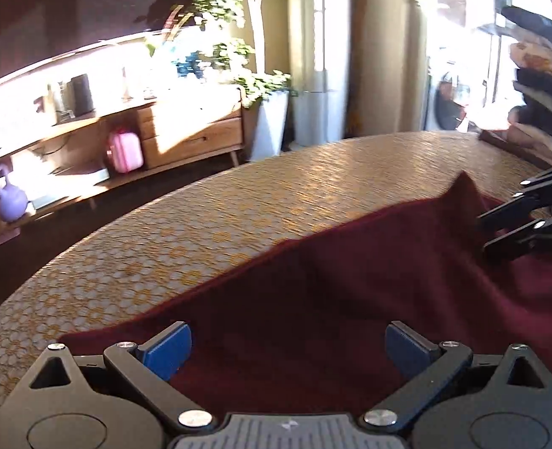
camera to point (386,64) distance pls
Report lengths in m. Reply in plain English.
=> Point (386,64) sits about 1.60 metres away.
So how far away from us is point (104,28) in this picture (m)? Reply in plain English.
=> Looks like 1.17 metres.
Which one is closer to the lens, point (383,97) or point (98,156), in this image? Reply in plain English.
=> I'd say point (98,156).
